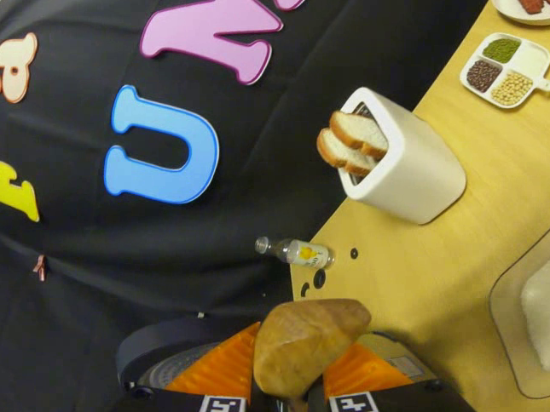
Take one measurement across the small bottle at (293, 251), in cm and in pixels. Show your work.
Actual size: about 18.9 cm
Edges: (255, 243), (332, 260)
Apparent size = sqrt((332 - 255)^2 + (260 - 243)^2) = 79 px
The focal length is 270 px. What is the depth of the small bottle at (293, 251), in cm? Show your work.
Distance from the camera = focal length * actual size / apparent size = 270 * 18.9 / 79 = 64.6 cm
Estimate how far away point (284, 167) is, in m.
0.688
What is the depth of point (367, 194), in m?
0.354
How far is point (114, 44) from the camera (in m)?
0.454
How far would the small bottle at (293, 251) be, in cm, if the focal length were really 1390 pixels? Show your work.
Distance from the camera = focal length * actual size / apparent size = 1390 * 18.9 / 79 = 332.5 cm
